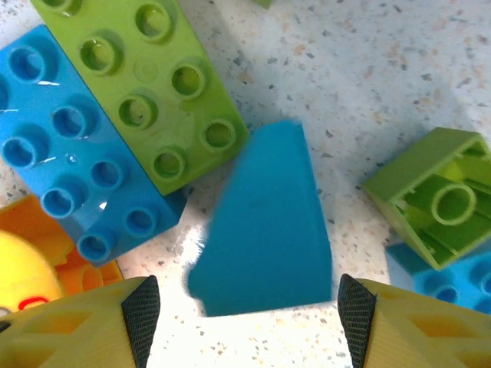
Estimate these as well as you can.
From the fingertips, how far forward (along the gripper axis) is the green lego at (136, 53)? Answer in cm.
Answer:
1.5 cm
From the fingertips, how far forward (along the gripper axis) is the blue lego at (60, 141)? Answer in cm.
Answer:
1.0 cm
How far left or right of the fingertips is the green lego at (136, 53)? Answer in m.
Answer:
left: 0.029 m
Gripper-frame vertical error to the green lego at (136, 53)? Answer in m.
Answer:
up: 0.068 m
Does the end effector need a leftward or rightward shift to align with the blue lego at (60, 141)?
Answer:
left
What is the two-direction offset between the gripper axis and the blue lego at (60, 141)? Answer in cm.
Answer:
left: 5.3 cm, up: 4.6 cm
